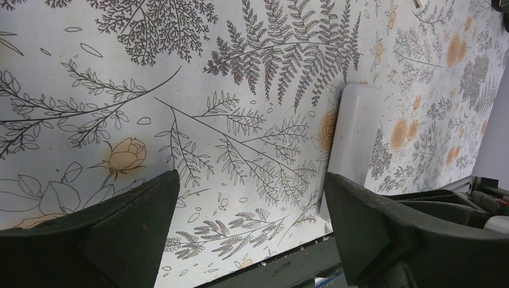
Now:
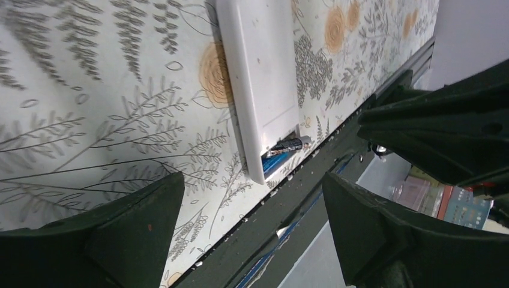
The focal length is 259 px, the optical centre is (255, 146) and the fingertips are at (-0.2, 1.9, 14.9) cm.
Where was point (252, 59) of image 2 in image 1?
[355, 129]
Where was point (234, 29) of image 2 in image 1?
[352, 106]
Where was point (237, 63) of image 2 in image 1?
[345, 128]
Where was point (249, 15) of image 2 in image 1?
[362, 103]
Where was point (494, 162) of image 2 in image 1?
out of view
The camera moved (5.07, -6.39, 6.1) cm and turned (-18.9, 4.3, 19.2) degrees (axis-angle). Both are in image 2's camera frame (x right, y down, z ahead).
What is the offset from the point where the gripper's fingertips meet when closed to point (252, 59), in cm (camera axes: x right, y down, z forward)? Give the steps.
In image 1: (355, 129)
Lens distortion: small
Without the rotation = (355, 129) rotated by (18.9, -4.3, -19.2) degrees = (315, 9)
Shift in x = 315 - 252 = 63 px
Pixels from centre = 315 - 255 = 60 px
Depth = (focal length * move right - pixels from centre * move ahead) / shift = (259 * 5.07 - 60 * 6.1) / 63 = (1313.13 - 366) / 63 = 947.13 / 63 = 15.0 cm
Right of the camera = (x - centre x) * depth / focal length = (252 - 255) * 15.0 / 259 = -0.2 cm
Down from the camera = (y - centre y) * depth / focal length = (59 - 146) * 15.0 / 259 = -5.0 cm
Offset = (right, down, depth) - fingertips = (-0.2, -5.0, 15.0) - (-0.2, 1.9, 14.9) = (0.0, -6.9, 0.1) cm
Between the fingers? no
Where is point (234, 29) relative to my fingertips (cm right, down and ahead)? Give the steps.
In image 1: (352, 106)
Lens distortion: small
Without the rotation = (352, 106) rotated by (18.9, -4.3, -19.2) degrees = (306, -18)
Shift in x = 306 - 234 = 72 px
Pixels from centre = 306 - 255 = 51 px
Depth = (focal length * move right - pixels from centre * move ahead) / shift = (259 * 5.07 - 51 * 6.1) / 72 = (1313.13 - 311.1) / 72 = 1002.03 / 72 = 13.9 cm
Right of the camera = (x - centre x) * depth / focal length = (234 - 255) * 13.9 / 259 = -1.1 cm
Down from the camera = (y - centre y) * depth / focal length = (29 - 146) * 13.9 / 259 = -6.3 cm
Offset = (right, down, depth) - fingertips = (-1.1, -6.3, 13.9) - (-0.2, 1.9, 14.9) = (-0.9, -8.2, -1.0) cm
Between the fingers? no
